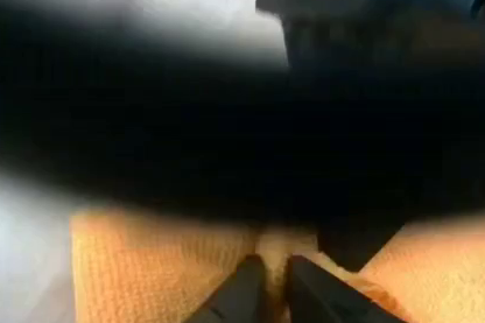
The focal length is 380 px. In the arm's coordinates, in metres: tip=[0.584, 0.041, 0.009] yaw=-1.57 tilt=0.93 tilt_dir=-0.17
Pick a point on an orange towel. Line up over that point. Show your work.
Orange towel: pixel (272, 243)
Spot straight below the gripper: (262, 283)
Offset right in the picture ~ 0.002 m
Offset up in the picture ~ 0.011 m
Picture right, in the arm's axes = (cos(yaw), sin(yaw)) = (cos(-1.57), sin(-1.57)) = (0.001, -1.000)
Picture up, in the arm's axes = (-sin(yaw), cos(yaw)) = (1.000, 0.001)
Move = offset right * picture right + offset up * picture up = 0.002 * (0.001, -1.000) + 0.011 * (1.000, 0.001) = (0.011, -0.002) m
Goal = tip + move = (0.584, 0.041) + (0.011, -0.002) = (0.595, 0.039) m
Length of the move = sqrt(0.011**2 + (-0.002)**2) = 0.011 m
Lined up before the move (within 0.02 m)? 0.011 < 0.02, so yes
